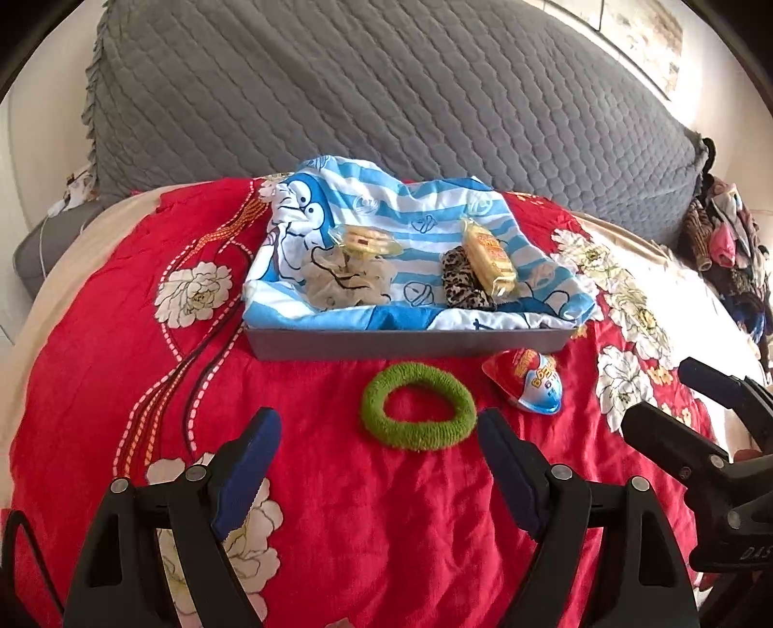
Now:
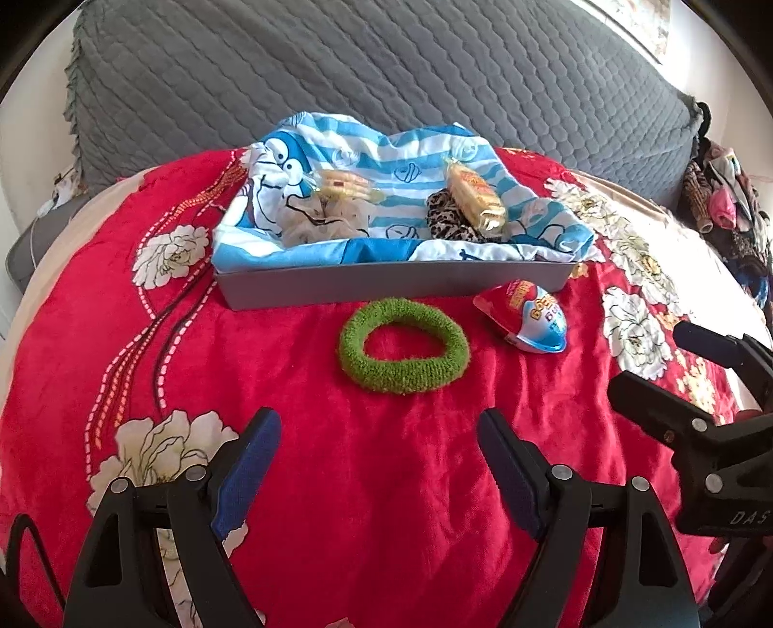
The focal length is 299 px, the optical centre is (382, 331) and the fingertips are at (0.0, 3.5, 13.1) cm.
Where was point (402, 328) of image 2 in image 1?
[418, 390]
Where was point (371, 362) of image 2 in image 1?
[392, 423]
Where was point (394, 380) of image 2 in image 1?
[412, 440]
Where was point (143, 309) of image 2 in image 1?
[168, 349]
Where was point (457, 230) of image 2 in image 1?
[471, 294]
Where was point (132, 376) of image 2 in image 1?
[160, 417]
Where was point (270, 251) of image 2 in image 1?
[301, 314]
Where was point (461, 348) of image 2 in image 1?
[469, 413]
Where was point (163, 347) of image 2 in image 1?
[192, 391]
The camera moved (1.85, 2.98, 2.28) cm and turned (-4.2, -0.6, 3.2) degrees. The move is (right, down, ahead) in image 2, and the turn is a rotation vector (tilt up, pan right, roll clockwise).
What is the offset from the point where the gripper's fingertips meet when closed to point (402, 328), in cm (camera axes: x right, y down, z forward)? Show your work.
In image 1: (418, 390)
Lens distortion: small
Without the rotation = (418, 390) rotated by (4.2, 0.6, -3.2) degrees = (423, 365)
Parallax in y = 365 - 328 = 37 px
Pixels from centre = 365 - 331 = 34 px
Depth = (focal length · move down - pixels from centre · move ahead) / parallax = (299 · 2.98 - 34 · 2.28) / 37 = (891.02 - 77.52) / 37 = 813.5 / 37 = 22.0 cm
Right of the camera = (x - centre x) · depth / focal length = (402 - 382) · 22.0 / 299 = 1.5 cm
Down from the camera = (y - centre y) · depth / focal length = (328 - 331) · 22.0 / 299 = -0.2 cm
Offset = (right, down, depth) - fingertips = (1.5, -0.2, 22.0) - (0.0, 3.5, 13.1) = (1.5, -3.7, 8.9) cm
Between the fingers? no
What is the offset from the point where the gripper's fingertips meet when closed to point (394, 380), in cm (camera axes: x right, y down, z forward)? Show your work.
In image 1: (412, 440)
Lens distortion: too large to triangulate
Depth by eye ≈ 17.4 cm
Right of the camera = (x - centre x) · depth / focal length = (394 - 382) · 17.4 / 299 = 0.7 cm
Down from the camera = (y - centre y) · depth / focal length = (380 - 331) · 17.4 / 299 = 2.9 cm
Offset = (right, down, depth) - fingertips = (0.7, 2.9, 17.4) - (0.0, 3.5, 13.1) = (0.7, -0.6, 4.3) cm
Between the fingers? no
